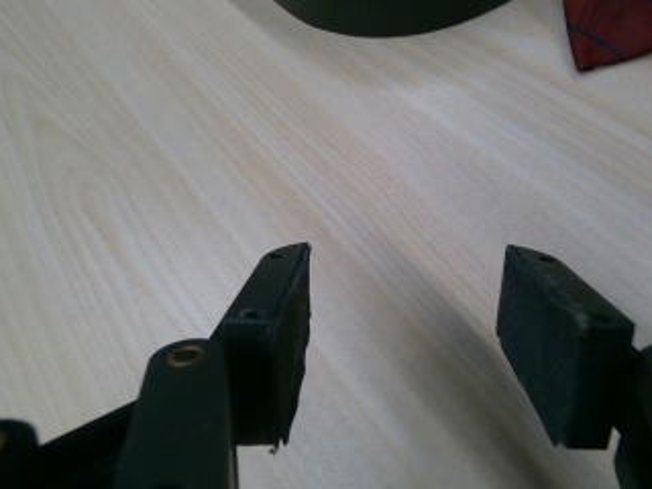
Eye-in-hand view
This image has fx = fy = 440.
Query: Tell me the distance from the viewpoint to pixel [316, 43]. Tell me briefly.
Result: Roughly 0.181 m.
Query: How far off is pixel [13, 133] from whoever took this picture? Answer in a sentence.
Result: Its depth is about 0.220 m.
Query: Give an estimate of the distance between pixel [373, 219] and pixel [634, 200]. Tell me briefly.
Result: Around 0.080 m.
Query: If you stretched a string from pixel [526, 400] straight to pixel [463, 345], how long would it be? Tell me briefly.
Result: Roughly 0.022 m in a straight line.
